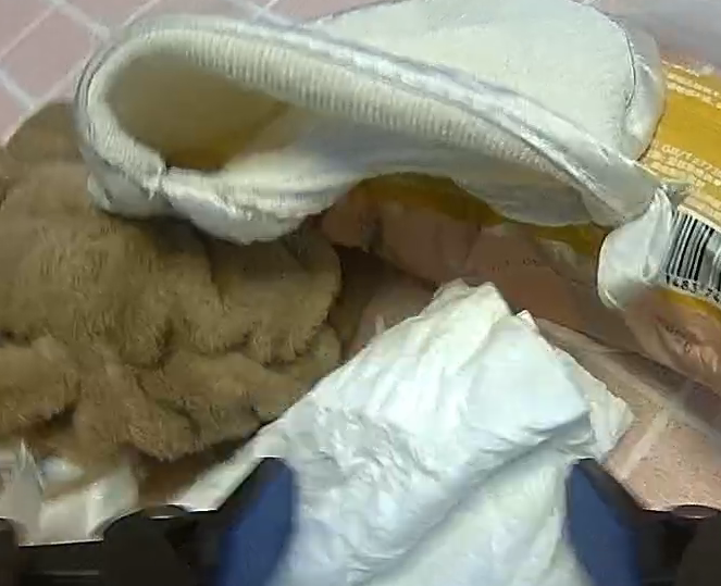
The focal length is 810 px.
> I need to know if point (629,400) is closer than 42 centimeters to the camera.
yes
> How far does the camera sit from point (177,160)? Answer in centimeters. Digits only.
14.0
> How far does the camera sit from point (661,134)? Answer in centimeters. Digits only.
15.2
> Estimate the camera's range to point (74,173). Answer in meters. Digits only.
0.169
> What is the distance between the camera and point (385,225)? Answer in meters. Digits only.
0.184
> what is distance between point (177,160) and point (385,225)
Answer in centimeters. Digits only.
5.9
